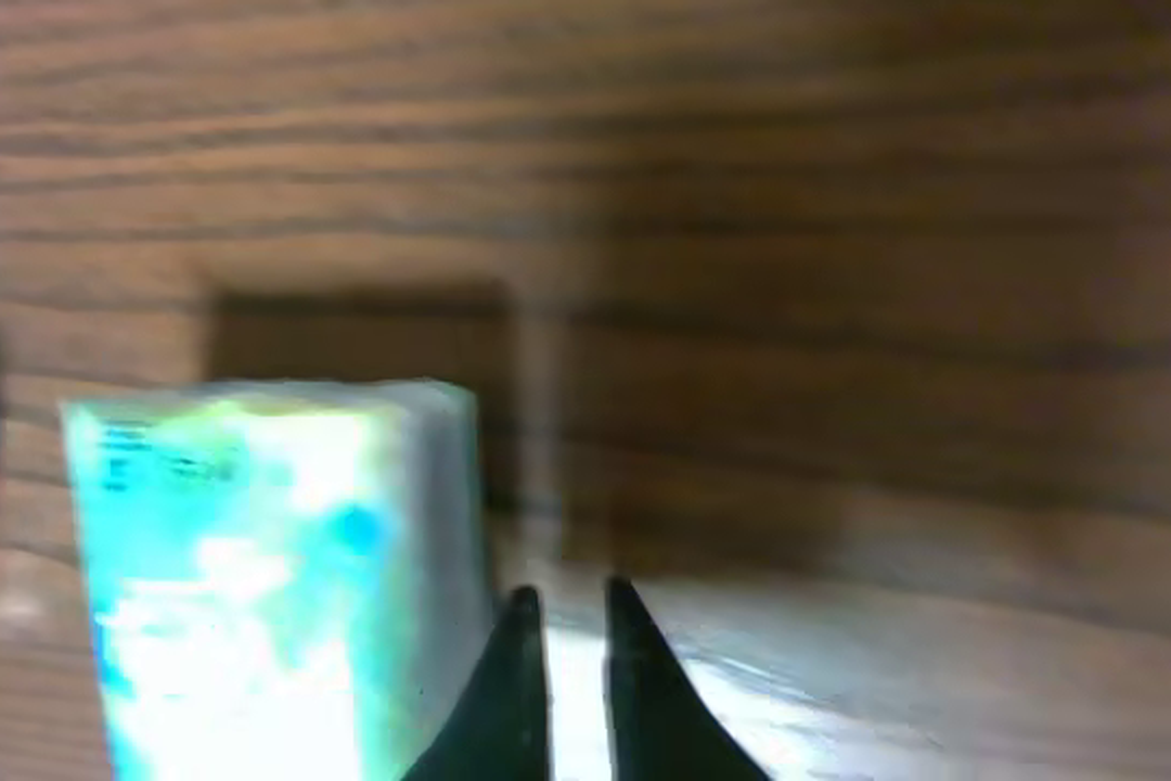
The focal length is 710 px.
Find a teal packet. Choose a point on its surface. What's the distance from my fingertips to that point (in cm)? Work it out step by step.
Where the fingertips would meet: pixel (553, 645), depth ≈ 9.5 cm
Teal packet: pixel (280, 502), depth ≈ 8.3 cm
Ahead = object depth - fingertip depth = 8.3 - 9.5 = -1.2 cm
Right of the fingertips ≈ -3.2 cm
Down from the fingertips ≈ -2.1 cm
Total distance = √(ahead² + right² + down²) = √((-1.2)² + (-3.2)² + (-2.1)²) = 4.0 cm
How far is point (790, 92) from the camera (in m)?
0.091
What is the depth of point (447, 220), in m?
0.105
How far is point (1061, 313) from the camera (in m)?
0.088
